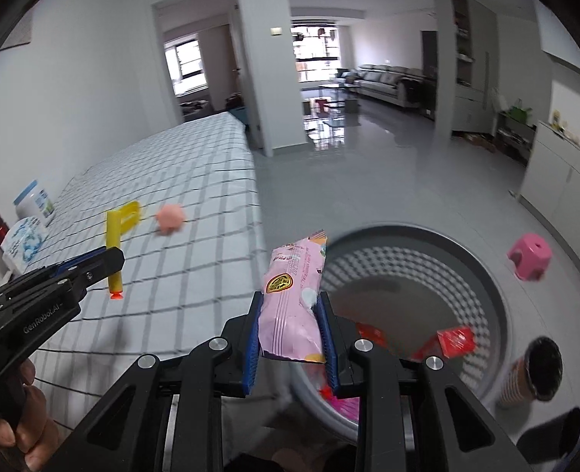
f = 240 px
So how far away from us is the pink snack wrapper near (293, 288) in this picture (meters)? The pink snack wrapper near (293, 288) sits about 0.112 m away.
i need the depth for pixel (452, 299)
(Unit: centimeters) Roughly 26.4 cm.
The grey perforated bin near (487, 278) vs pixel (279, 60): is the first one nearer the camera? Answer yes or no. Yes
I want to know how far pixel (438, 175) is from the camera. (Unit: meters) 1.773 m or so.
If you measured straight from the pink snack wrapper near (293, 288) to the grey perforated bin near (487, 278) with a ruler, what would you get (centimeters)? Estimated: 25.2 cm.
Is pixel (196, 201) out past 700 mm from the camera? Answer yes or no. No
